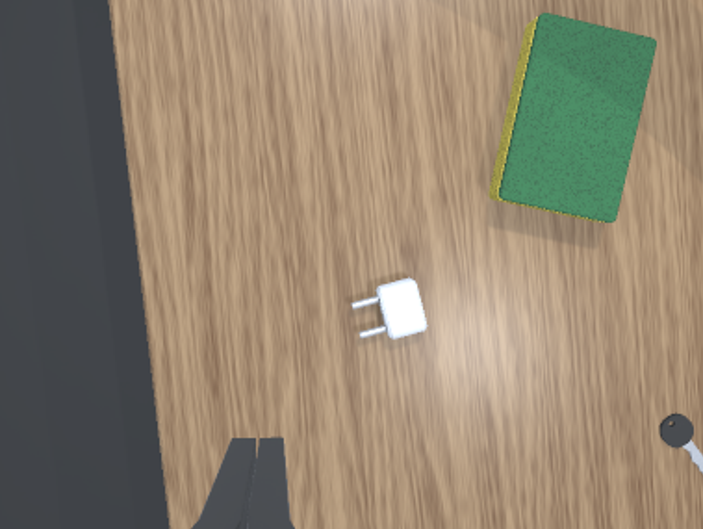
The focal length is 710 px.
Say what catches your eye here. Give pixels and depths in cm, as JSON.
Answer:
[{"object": "key", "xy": [683, 438], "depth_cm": 47.3}, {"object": "charger", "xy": [397, 309], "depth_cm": 43.4}, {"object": "sponge", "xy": [572, 117], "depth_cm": 42.1}]

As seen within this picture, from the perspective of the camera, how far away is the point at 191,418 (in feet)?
1.470

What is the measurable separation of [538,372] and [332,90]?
0.733 ft

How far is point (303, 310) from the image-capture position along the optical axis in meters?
0.447

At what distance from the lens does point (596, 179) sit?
16.76 inches

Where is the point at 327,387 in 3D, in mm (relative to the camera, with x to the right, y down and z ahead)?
(-15, 78, 453)

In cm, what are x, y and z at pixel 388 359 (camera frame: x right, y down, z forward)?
(2.4, 6.0, 45.5)

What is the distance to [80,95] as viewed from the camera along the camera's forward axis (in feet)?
4.275

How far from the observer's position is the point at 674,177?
459 millimetres

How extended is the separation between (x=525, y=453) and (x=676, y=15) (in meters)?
0.296

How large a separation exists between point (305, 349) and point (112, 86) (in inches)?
40.48

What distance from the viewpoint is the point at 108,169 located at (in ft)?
4.331

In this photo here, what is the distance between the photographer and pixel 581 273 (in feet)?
1.509

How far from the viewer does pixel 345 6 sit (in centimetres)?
43.1

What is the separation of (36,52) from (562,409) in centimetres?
119.6
